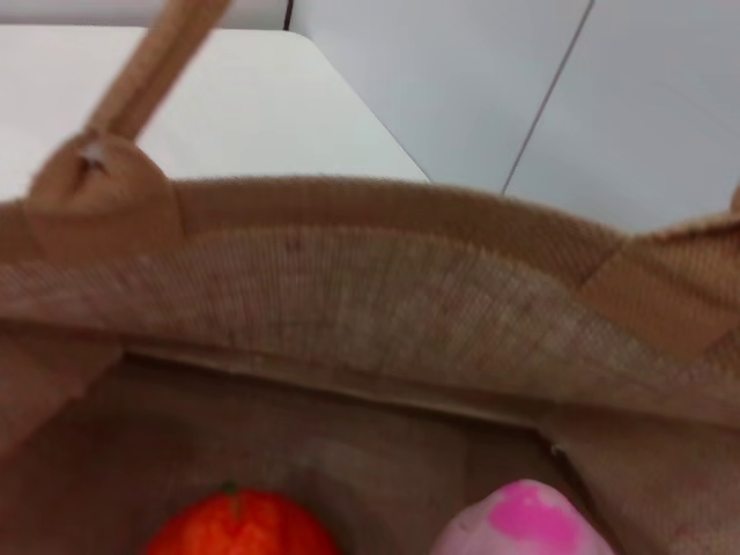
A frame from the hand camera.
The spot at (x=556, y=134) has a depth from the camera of 469 mm.
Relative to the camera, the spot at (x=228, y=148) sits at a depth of 532 mm.
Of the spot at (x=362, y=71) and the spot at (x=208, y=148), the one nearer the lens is the spot at (x=208, y=148).
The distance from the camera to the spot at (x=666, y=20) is 381 mm.
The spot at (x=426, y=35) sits 565 mm from the camera.
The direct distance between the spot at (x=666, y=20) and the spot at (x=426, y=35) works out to 225 mm.
